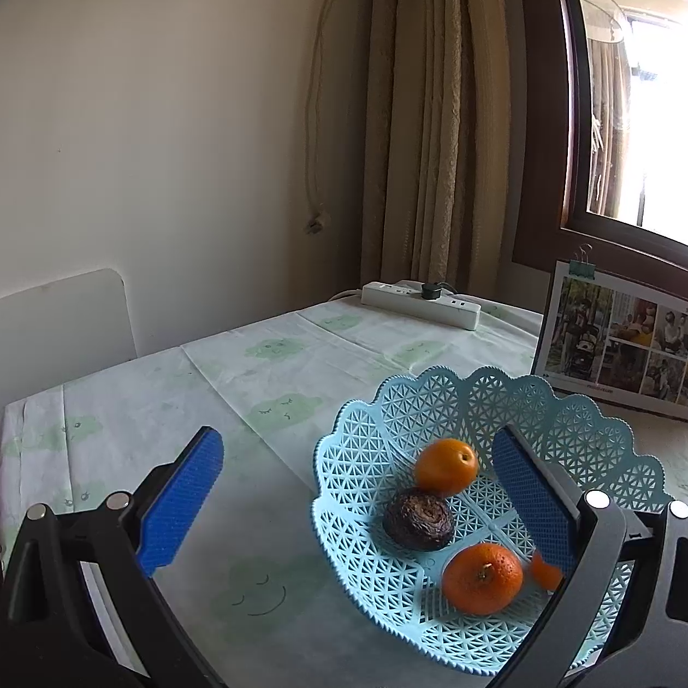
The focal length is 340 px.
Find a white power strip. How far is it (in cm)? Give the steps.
Pixel: (421, 304)
Endpoints: (361, 291), (479, 318)
Size in the image = sqrt((479 - 361)^2 + (318 - 291)^2) = 121 px
Real size ≈ 18.9 cm
Distance = focal length * real size / size in the image = 340 * 18.9 / 121 = 53.1 cm
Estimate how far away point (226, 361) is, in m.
0.343
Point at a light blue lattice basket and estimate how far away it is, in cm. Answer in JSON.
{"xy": [599, 432], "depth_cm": 19.1}
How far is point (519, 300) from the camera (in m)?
0.804
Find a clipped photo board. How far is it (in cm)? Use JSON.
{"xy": [632, 350], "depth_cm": 28.7}
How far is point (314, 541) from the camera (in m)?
0.165
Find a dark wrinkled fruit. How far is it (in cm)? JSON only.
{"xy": [419, 519], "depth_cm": 15.6}
